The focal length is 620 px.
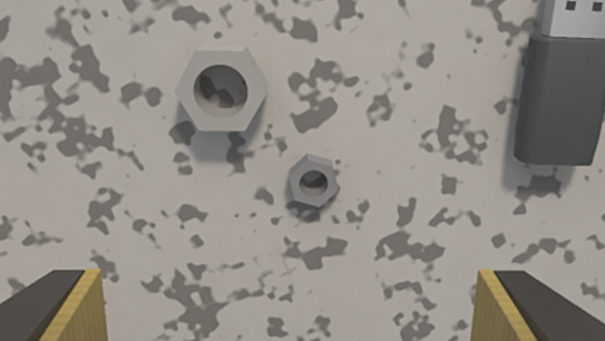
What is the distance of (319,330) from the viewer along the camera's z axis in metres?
0.150

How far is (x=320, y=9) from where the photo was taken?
0.126 meters

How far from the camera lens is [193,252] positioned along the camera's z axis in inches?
5.63

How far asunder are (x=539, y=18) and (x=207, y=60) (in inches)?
2.70

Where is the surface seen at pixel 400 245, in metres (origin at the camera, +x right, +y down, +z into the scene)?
(0.023, 0.017, 0.143)

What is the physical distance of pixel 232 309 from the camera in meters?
0.148

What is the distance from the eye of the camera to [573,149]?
0.127 meters

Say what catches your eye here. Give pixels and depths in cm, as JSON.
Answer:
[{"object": "USB stick", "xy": [567, 74], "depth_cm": 12.2}, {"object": "nut", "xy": [316, 193], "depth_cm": 13.5}]

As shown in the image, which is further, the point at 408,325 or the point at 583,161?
the point at 408,325

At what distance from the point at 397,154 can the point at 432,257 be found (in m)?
0.027

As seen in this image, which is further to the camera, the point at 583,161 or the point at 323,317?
the point at 323,317

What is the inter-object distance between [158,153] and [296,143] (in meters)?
0.030

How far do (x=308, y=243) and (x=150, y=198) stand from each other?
37 mm

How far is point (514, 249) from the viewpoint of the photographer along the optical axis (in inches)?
5.66

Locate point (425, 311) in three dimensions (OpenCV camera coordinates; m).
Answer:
(0.030, 0.034, 0.149)

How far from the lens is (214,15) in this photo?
126mm

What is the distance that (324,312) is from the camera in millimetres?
149
